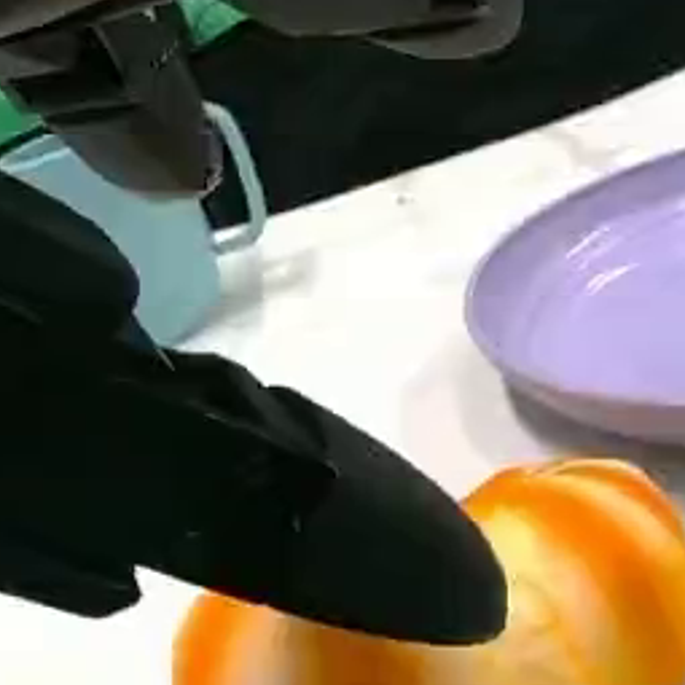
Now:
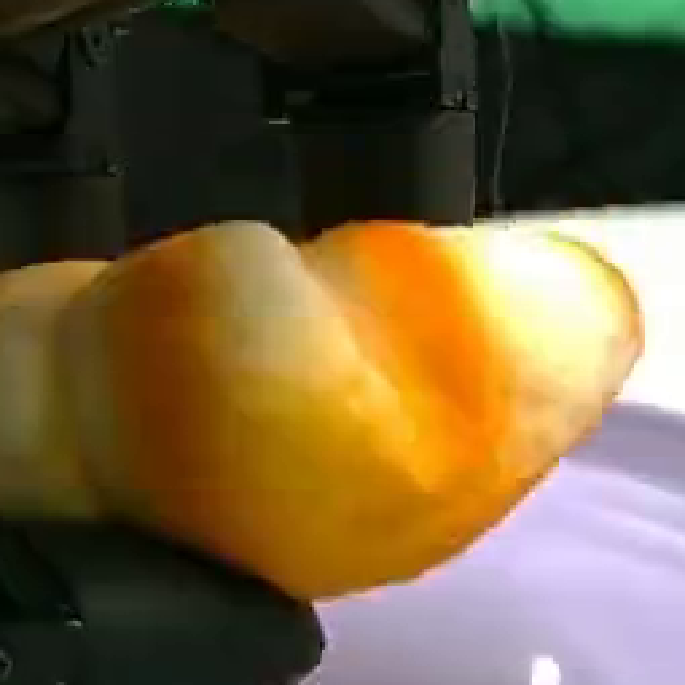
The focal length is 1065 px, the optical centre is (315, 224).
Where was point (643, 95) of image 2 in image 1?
out of view
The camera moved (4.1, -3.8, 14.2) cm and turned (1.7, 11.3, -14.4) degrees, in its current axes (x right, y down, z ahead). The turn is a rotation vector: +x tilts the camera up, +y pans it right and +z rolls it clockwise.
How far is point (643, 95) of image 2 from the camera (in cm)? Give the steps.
In image 1: out of view, so can't triangulate
Estimated depth ~ 86.3 cm
